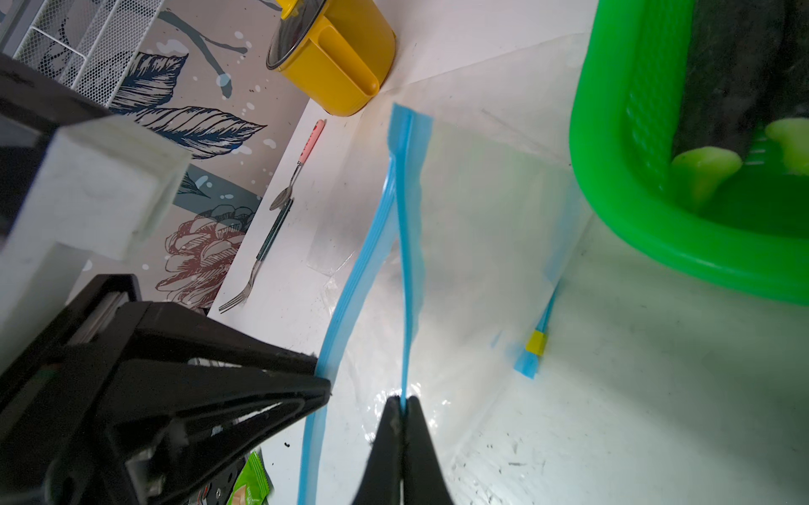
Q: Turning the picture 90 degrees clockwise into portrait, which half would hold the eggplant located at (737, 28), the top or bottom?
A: Bottom.
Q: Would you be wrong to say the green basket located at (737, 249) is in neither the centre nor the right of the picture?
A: Yes.
